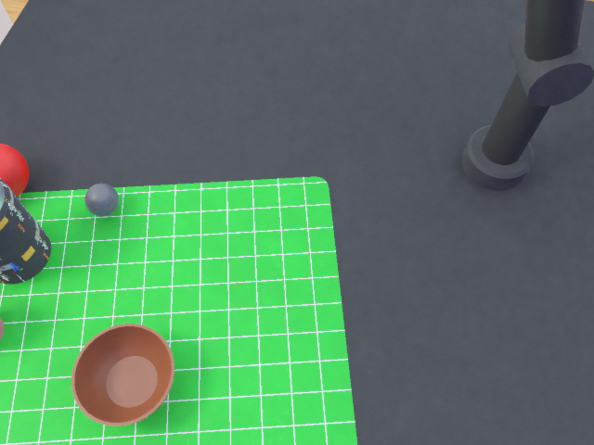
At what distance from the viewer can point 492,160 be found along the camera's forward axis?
0.709 meters

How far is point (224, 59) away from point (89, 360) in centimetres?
45.5

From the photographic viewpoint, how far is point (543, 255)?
0.690 m

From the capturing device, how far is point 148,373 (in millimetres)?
615

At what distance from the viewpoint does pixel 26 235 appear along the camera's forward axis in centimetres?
61.8

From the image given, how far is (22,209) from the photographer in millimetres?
612

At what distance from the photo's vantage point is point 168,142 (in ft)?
2.505

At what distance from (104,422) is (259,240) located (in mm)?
260

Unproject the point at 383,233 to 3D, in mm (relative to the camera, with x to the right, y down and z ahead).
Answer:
(104, 13, 702)

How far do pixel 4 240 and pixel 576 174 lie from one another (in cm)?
67.4

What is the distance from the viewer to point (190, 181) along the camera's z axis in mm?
735

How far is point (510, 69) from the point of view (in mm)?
827

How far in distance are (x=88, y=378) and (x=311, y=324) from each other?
24.0 cm

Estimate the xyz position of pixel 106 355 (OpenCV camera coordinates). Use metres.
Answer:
(-0.201, 0.140, 0.613)

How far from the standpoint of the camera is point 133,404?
0.599m

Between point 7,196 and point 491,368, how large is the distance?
531 millimetres

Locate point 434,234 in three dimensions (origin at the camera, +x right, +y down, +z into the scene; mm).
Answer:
(165, 14, 702)
